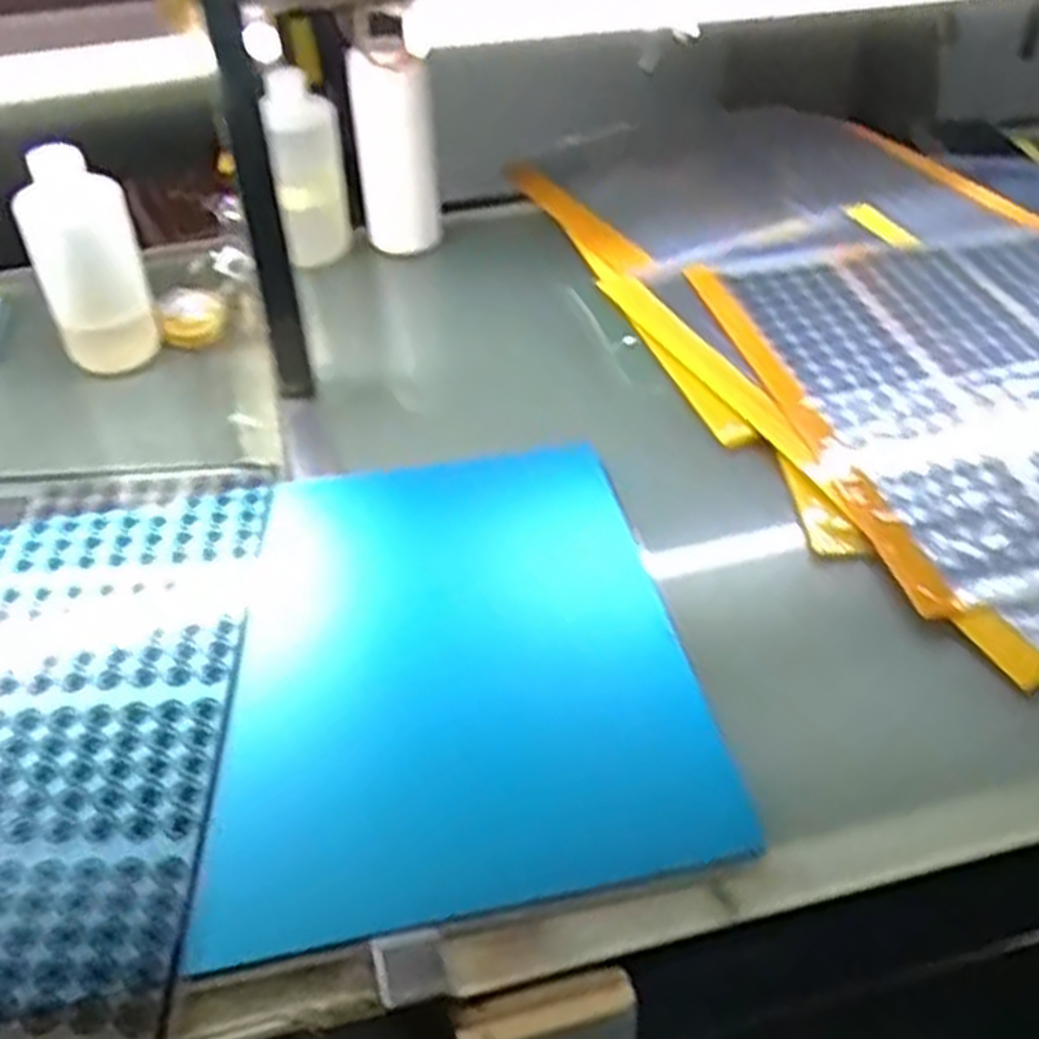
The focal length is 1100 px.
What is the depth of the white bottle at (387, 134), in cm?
96.4
